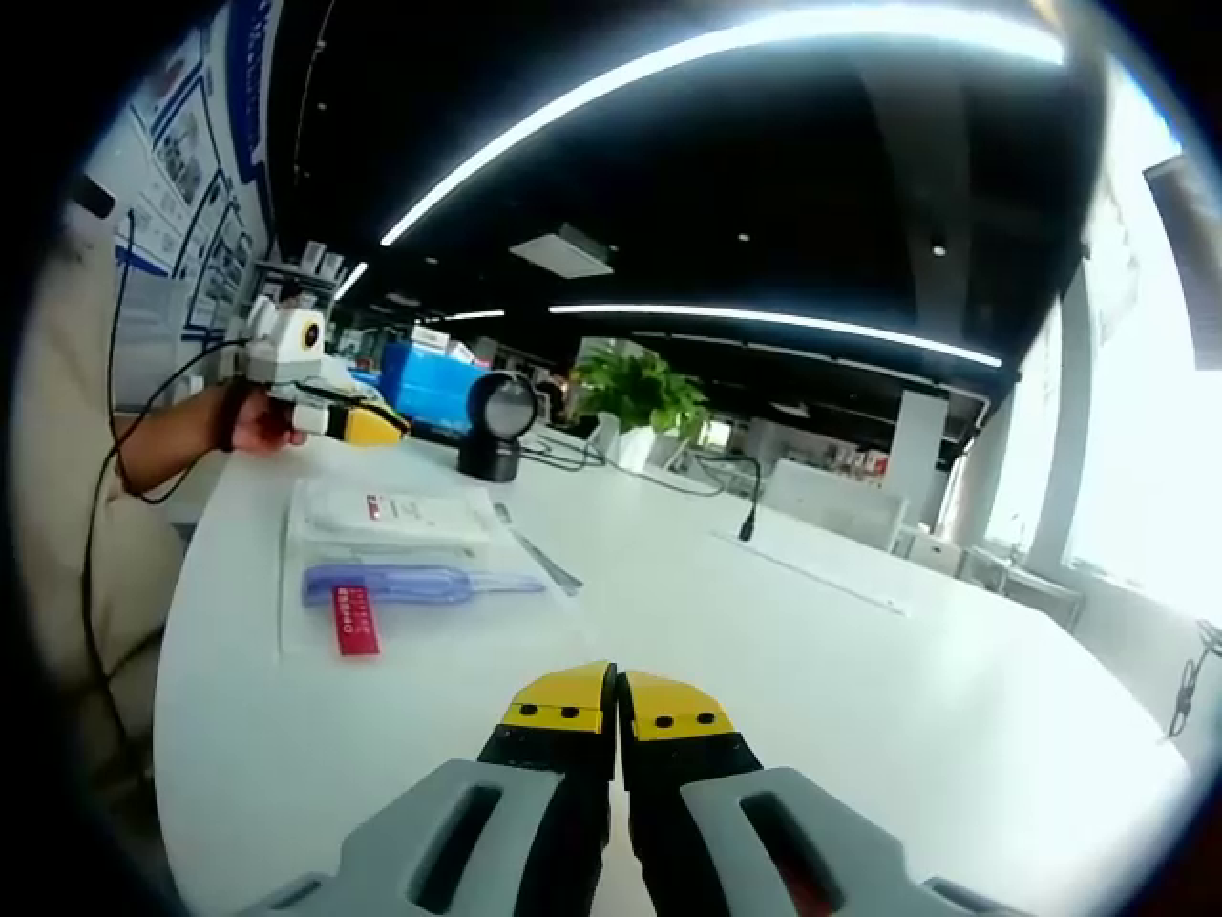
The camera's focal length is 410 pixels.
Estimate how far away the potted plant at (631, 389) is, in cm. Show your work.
Actual size ~ 25.0 cm
Edge pixels: (604, 351), (661, 432)
Size in the image = sqrt((661 - 604)**2 + (432 - 351)**2) = 99 px
Depth = focal length * actual size / size in the image = 410 * 25.0 / 99 = 103.5 cm
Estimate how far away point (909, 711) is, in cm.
16.9
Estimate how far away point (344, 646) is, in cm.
11.8
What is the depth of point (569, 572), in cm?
28.0
